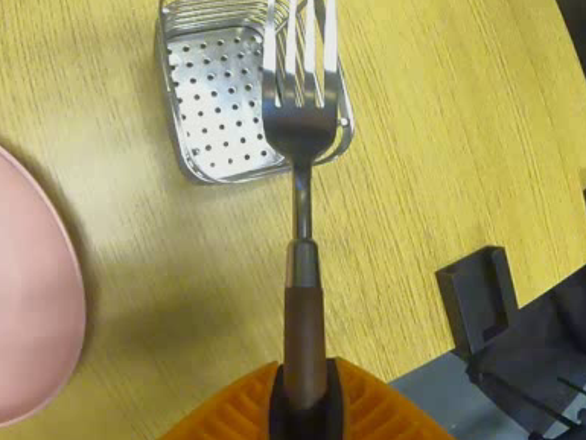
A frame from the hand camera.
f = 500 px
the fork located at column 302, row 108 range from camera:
14.7 cm
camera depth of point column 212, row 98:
28.5 cm
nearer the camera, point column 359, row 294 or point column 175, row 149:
Point column 175, row 149
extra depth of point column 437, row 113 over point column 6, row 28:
8.1 cm
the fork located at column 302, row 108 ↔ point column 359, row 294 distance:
21.0 cm
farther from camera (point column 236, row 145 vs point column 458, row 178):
Point column 458, row 178
